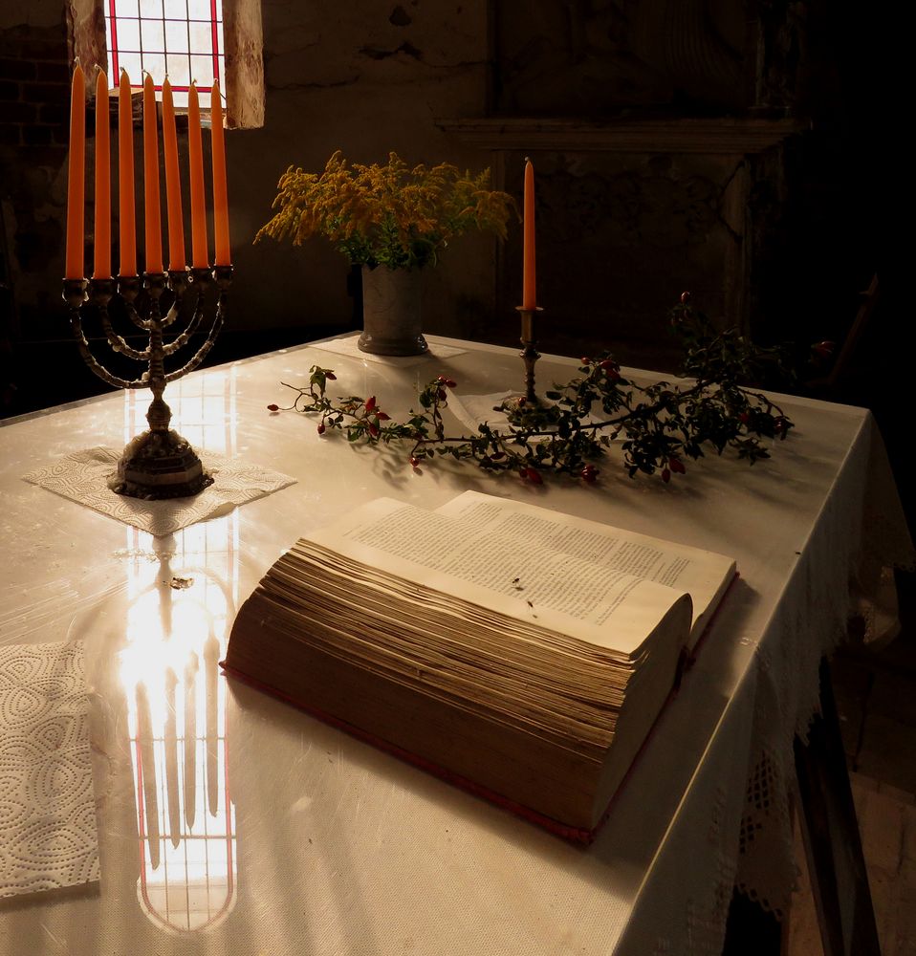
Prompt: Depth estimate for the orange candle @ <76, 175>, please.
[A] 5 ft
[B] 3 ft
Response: A

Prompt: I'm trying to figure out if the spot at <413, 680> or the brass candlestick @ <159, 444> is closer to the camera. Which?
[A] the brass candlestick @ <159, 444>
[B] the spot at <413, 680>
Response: B

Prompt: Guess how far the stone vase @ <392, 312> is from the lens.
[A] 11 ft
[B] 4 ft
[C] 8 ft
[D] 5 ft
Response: C

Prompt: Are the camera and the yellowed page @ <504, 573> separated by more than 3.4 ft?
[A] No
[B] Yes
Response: B

